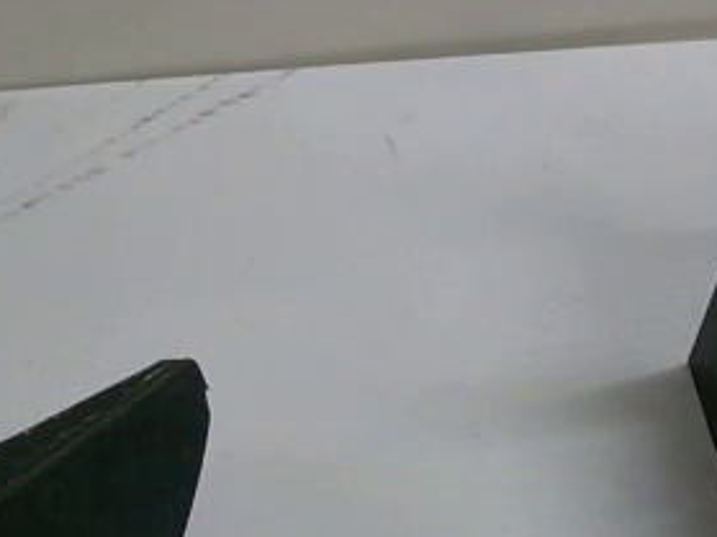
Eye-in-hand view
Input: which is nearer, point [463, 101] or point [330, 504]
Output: Point [330, 504].
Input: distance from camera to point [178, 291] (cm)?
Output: About 46.5 centimetres.
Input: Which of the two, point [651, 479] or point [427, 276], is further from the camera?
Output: Point [427, 276].
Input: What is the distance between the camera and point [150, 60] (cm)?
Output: About 55.2 centimetres.
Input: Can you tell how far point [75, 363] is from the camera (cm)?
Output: About 44.3 centimetres.
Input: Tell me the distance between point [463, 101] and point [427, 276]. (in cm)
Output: About 12.2 centimetres.
